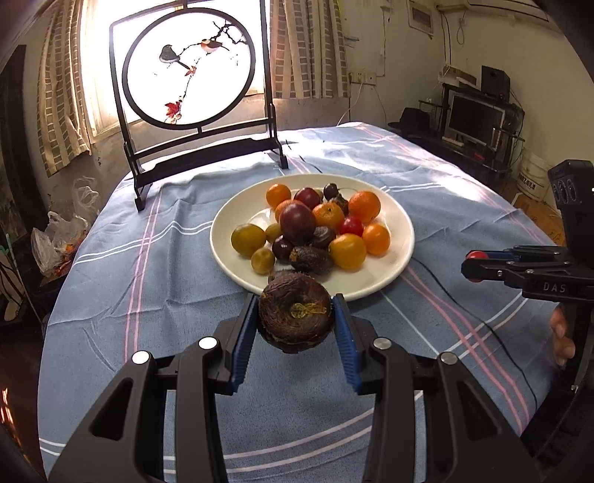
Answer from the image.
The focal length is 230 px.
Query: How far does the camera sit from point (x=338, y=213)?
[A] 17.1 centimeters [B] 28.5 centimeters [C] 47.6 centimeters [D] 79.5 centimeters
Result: B
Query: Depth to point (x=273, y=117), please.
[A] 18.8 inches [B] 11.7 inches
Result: A
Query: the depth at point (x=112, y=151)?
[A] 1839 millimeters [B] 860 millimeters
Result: B
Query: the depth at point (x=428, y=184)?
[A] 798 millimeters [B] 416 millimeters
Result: B
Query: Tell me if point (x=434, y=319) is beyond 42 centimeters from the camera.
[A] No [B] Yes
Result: A
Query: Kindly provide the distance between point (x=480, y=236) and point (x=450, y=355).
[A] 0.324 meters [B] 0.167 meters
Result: A
